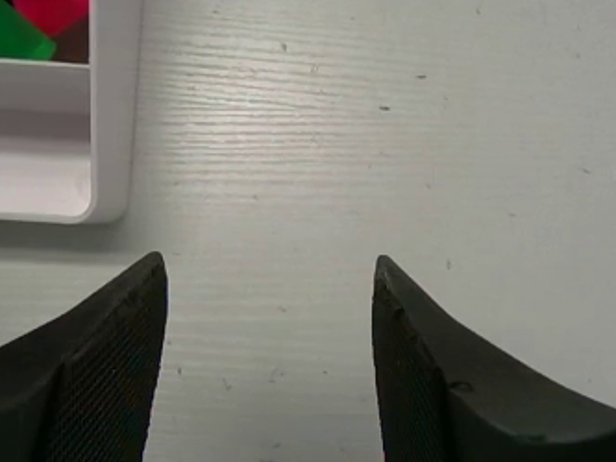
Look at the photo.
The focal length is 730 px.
In terms of distance to the camera, between the spot at pixel column 568, row 457 and the spot at pixel column 309, row 220 the larger belongs to the spot at pixel column 309, row 220.
The 3D distance between the spot at pixel column 126, row 122 and the spot at pixel column 309, row 220 comes to 88 mm.
Out of the spot at pixel column 431, row 429 and the spot at pixel column 402, row 45, closest to the camera is the spot at pixel column 431, row 429.
The spot at pixel column 528, row 233 is at a depth of 324 mm.
The spot at pixel column 80, row 143 has a depth from the camera of 304 mm.
The camera depth at the spot at pixel column 126, row 122 is 287 mm.
The spot at pixel column 568, row 457 and the spot at pixel column 402, row 45 sit about 294 mm from each other.
